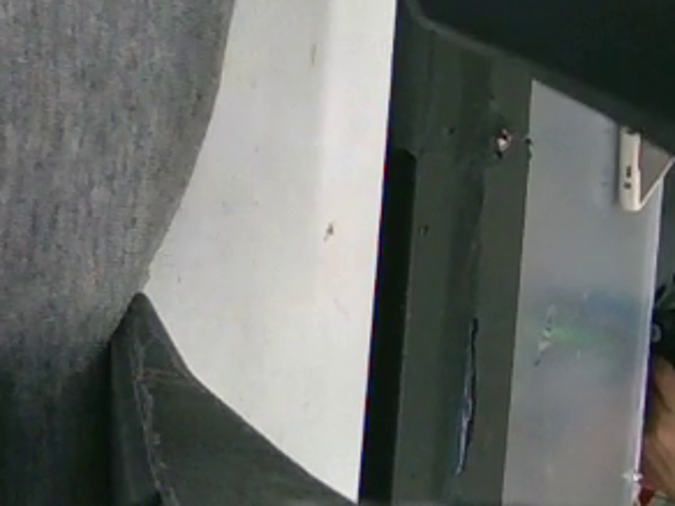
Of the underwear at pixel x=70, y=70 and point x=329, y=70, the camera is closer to the underwear at pixel x=70, y=70.
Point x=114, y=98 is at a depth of five inches.
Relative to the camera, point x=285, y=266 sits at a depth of ten inches.
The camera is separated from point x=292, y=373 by eleven inches.
